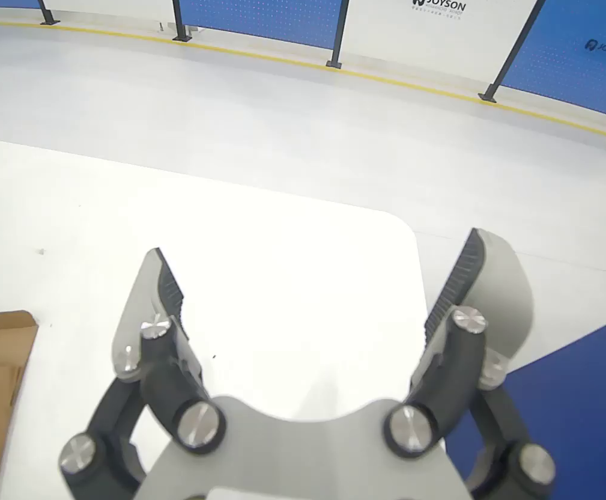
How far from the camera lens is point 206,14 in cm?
243.9

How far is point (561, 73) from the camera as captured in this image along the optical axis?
7.227 feet

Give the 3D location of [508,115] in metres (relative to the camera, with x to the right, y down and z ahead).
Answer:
(1.782, -1.153, 2.369)

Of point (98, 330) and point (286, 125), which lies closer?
point (98, 330)

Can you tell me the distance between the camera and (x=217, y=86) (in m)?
2.097

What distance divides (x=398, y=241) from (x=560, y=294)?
1.356m

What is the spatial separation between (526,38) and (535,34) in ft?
0.209

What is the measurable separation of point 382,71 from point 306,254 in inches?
111.81

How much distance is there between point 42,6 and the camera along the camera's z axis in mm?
2455

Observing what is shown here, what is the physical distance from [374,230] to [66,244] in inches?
16.08

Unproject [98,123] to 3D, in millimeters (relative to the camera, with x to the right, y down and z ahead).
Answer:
(-1258, -778, 1650)

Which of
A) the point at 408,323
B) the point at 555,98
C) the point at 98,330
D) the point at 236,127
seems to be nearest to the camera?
the point at 98,330

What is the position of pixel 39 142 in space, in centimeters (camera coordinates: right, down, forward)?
(-149.8, -60.8, 148.5)

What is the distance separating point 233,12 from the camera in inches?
94.32

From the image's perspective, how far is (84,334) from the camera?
0.278m

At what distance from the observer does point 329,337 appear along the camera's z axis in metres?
0.315

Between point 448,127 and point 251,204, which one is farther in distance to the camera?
point 448,127

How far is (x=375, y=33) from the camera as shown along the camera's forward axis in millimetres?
2349

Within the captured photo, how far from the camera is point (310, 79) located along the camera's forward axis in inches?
92.76

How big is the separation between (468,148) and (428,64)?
3.565ft

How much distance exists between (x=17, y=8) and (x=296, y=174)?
3.776m

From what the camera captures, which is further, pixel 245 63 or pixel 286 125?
pixel 245 63

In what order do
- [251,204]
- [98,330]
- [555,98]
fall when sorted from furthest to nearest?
1. [555,98]
2. [251,204]
3. [98,330]
